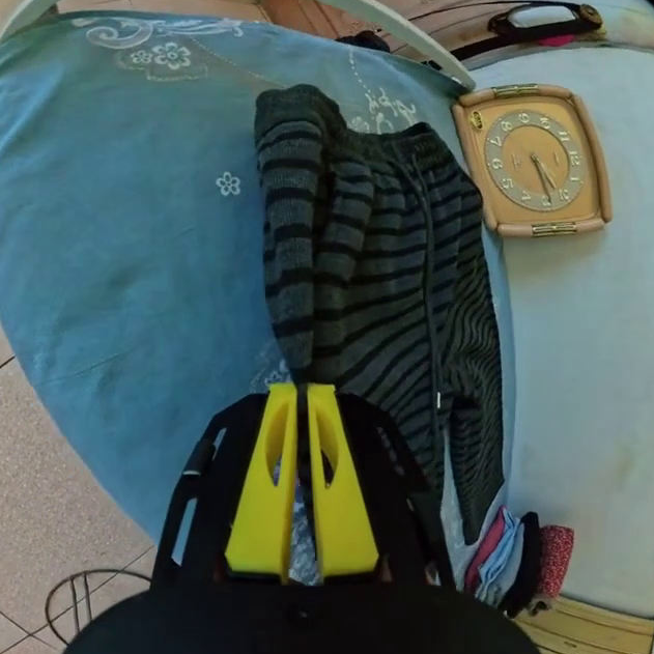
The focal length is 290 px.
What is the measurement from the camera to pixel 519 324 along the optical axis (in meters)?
0.919

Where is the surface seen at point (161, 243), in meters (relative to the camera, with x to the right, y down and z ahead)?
(-0.119, -0.067, 0.194)

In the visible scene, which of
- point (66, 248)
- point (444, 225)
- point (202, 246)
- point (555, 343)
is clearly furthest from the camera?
point (555, 343)

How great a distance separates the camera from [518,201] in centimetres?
65.5

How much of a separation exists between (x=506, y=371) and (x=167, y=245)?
3.273 feet

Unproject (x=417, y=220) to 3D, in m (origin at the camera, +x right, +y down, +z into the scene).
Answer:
(0.116, -0.141, 0.366)

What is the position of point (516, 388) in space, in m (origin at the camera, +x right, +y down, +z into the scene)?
(0.748, 0.200, 0.998)

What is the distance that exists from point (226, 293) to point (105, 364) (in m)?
0.108

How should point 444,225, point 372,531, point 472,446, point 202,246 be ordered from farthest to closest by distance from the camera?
point 472,446 → point 444,225 → point 202,246 → point 372,531

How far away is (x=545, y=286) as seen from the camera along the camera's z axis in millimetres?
817

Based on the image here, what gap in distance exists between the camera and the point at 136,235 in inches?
7.10

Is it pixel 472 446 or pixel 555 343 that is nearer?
pixel 472 446

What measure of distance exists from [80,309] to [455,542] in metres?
1.067

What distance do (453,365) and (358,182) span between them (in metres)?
0.344

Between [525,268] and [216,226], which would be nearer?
[216,226]

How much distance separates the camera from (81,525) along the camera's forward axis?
1.462ft

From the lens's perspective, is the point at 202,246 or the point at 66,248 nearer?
the point at 66,248

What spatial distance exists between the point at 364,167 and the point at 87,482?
84.2cm

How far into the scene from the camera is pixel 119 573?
48.5 cm

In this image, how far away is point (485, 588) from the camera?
76.7 cm

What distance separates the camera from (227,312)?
0.230m

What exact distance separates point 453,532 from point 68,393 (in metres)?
0.974

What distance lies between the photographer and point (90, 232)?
15.7 cm
